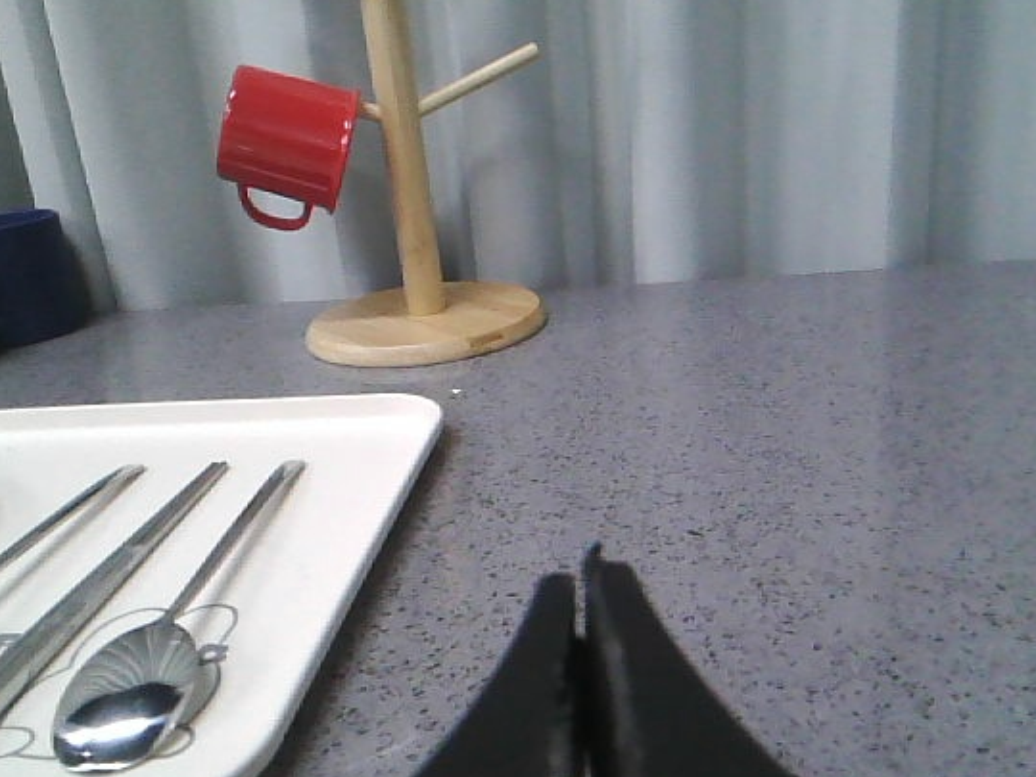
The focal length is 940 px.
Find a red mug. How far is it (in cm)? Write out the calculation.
Location: (288, 125)
Endpoints: (221, 137), (344, 166)
Size in the image = √((344 - 221)² + (166 - 137)²) = 126 px
Physical size ≈ 6.6 cm
Depth = focal length · physical size / size in the image = 940 · 6.6 / 126 = 49.2 cm
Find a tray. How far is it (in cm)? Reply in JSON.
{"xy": [275, 605], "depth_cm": 31.8}
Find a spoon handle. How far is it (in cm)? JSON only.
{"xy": [282, 478], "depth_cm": 40.2}
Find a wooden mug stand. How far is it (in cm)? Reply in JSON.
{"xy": [428, 321], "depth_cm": 58.0}
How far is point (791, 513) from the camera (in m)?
0.351
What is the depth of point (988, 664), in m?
0.264
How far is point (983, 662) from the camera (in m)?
0.265
